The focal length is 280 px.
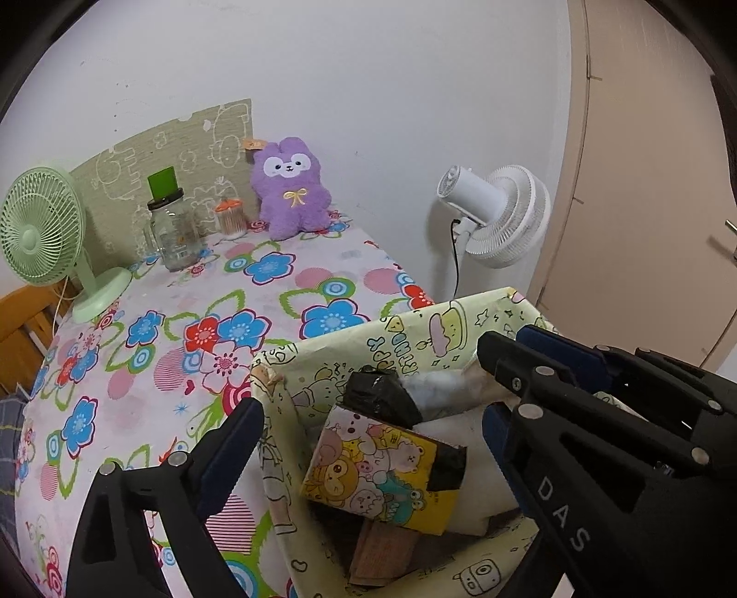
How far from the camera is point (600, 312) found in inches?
32.34

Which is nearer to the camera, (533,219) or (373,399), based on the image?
(373,399)

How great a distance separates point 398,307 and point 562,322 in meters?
1.061

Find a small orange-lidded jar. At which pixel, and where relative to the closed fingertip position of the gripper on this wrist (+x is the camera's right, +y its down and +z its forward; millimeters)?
[228,215], offset (-277, -240, 343)

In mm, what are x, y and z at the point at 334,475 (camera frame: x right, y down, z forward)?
(-17, 71, 116)

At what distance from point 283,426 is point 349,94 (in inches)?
25.56

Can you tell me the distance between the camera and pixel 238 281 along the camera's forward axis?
390mm

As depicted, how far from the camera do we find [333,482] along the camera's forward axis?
4.50 inches

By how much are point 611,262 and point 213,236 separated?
1.215 meters

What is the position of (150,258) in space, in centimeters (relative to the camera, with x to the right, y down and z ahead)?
(-50.0, -14.2, 48.6)

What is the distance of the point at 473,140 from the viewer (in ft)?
2.158

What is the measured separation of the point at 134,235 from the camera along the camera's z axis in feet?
1.480

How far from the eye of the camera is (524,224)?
20.98 inches

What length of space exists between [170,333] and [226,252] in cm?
21.2

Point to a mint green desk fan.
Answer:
[46, 229]

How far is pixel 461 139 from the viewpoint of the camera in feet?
2.112

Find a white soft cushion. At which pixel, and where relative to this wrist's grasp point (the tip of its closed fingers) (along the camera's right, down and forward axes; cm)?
[485, 483], offset (6.3, 5.4, -0.2)

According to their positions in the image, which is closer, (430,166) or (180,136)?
(180,136)

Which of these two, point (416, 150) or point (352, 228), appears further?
point (416, 150)

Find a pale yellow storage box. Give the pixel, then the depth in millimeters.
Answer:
(441, 322), 189 millimeters

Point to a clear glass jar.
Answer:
(175, 229)

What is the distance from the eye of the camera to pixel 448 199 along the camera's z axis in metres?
0.601

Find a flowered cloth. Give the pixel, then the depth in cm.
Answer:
[276, 285], 37.8 cm
